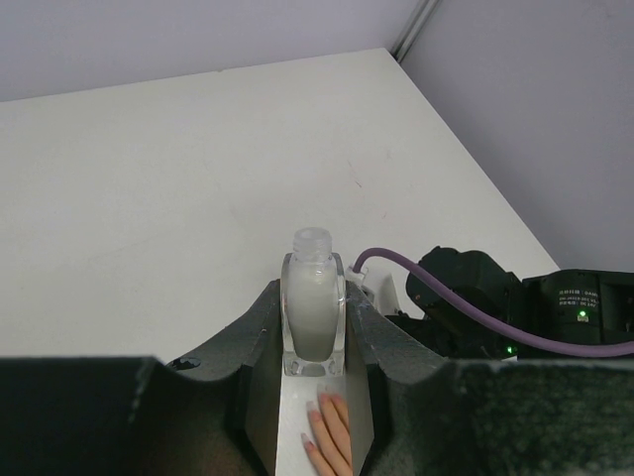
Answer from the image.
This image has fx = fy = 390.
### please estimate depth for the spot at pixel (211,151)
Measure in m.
0.577

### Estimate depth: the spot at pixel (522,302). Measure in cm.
31.6

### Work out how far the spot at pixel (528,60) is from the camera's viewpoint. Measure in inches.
26.4

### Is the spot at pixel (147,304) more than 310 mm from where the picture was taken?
Yes.

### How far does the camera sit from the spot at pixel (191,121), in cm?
58.9

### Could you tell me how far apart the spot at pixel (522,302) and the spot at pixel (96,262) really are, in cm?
44.9

